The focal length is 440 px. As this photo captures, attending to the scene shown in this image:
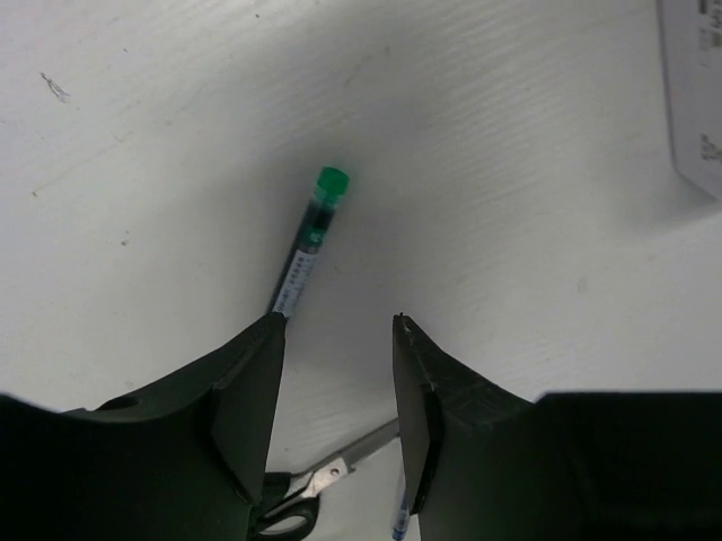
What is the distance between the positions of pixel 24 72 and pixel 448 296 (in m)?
0.156

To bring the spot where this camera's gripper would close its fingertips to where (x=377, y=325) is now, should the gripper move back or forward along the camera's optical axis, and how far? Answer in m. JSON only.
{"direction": "forward", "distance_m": 0.032}

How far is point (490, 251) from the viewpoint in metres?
0.162

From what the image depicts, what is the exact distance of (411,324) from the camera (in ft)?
0.424

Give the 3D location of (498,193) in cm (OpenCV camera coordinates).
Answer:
(4.9, -2.8, 15.0)

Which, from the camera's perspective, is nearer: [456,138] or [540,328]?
[456,138]

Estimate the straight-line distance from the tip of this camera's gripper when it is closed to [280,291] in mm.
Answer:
29

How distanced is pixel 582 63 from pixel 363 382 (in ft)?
0.477

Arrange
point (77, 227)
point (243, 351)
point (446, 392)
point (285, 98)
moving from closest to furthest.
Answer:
1. point (446, 392)
2. point (243, 351)
3. point (285, 98)
4. point (77, 227)

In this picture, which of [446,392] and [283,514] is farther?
[283,514]

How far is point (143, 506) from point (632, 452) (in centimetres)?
6.1

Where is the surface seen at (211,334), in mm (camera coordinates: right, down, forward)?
(-58, 25, 183)

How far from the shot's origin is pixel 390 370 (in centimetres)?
19.5

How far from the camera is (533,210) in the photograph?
0.153 metres

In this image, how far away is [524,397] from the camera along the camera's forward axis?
0.206 metres

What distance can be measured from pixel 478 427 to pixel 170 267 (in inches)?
5.63

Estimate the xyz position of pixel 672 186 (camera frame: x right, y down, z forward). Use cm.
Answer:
(10.9, -3.0, 14.9)

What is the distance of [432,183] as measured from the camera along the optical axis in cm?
14.8

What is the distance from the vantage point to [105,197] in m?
0.149

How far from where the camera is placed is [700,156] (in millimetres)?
128

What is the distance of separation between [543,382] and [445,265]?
0.270ft

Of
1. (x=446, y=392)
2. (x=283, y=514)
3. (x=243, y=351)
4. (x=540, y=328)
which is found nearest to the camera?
(x=446, y=392)

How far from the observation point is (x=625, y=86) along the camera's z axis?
0.131 metres

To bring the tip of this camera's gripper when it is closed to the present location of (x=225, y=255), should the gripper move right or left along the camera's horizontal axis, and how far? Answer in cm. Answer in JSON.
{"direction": "left", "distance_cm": 4.1}

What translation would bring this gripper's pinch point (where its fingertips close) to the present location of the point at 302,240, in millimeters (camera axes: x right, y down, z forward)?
(-12, -29, 5)

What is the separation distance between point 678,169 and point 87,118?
18.9 centimetres

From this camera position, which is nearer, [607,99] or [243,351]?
[243,351]
